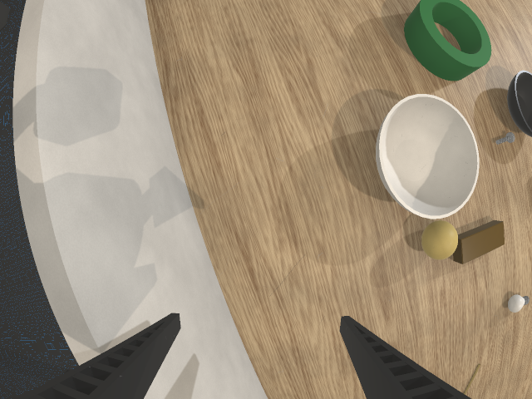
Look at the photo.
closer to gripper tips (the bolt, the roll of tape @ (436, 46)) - The roll of tape.
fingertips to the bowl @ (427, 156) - Right by 7.2 in, up by 4.1 in and forward by 5.8 in.
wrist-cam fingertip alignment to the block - Right by 10.0 in and up by 0.3 in.
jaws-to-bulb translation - Right by 14.1 in, down by 3.6 in and forward by 4.8 in.
